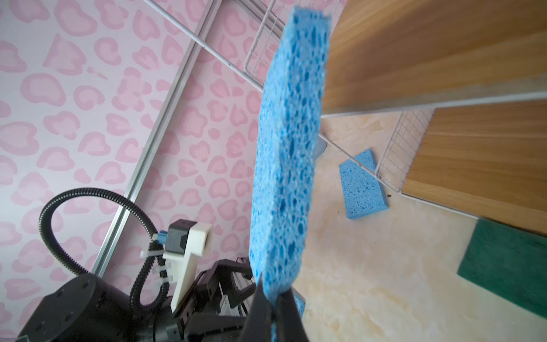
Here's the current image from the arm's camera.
**Question:** From the spot at pixel x=417, y=329, how far is the spot at pixel x=329, y=29?
(A) 11.6 cm (B) 6.6 cm (C) 35.0 cm (D) 20.1 cm
**Answer:** C

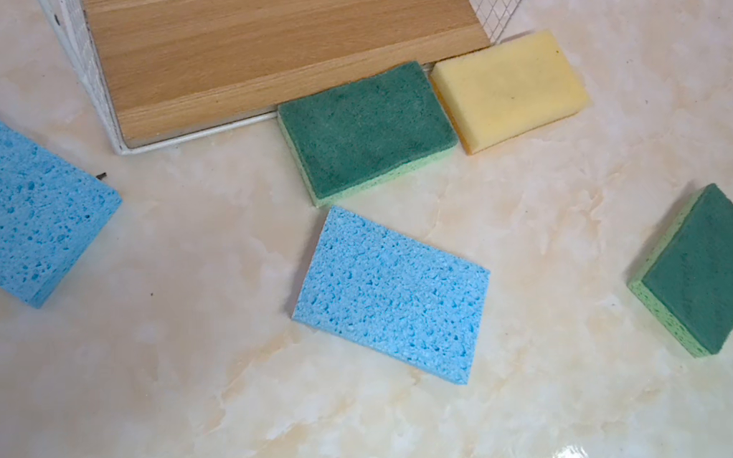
**Question:** From the spot at pixel x=302, y=31, how far is the spot at pixel x=537, y=378?
(A) 6.1 cm (B) 29.0 cm (C) 13.3 cm (D) 63.1 cm
**Answer:** B

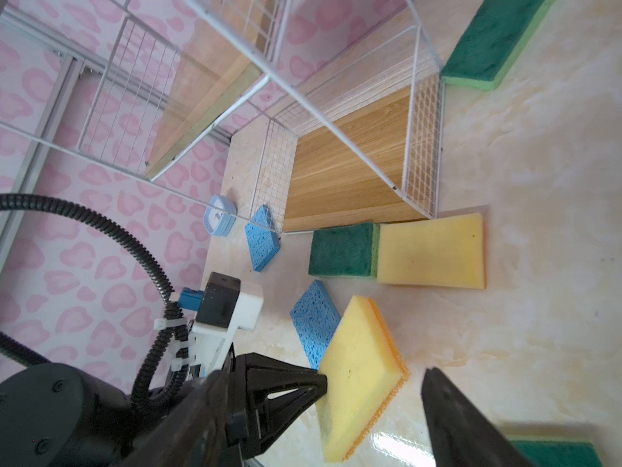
**Question:** From the spot at pixel x=270, y=364, how far is the spot at pixel x=432, y=101?
(A) 22.4 cm (B) 9.1 cm (C) 35.2 cm (D) 14.2 cm
**Answer:** C

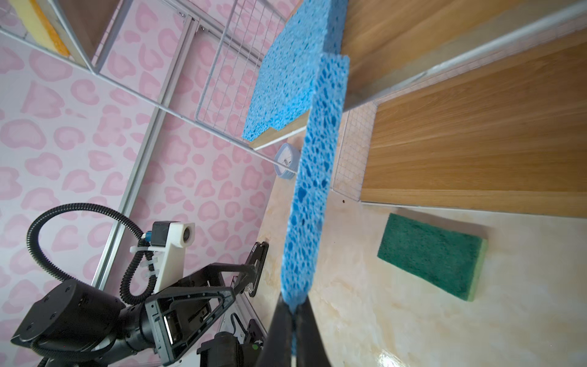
**Question:** From the spot at pixel x=56, y=192, how far is the spot at pixel x=258, y=272?
(A) 119.7 cm (B) 543.3 cm (C) 255.0 cm (D) 56.2 cm
**Answer:** D

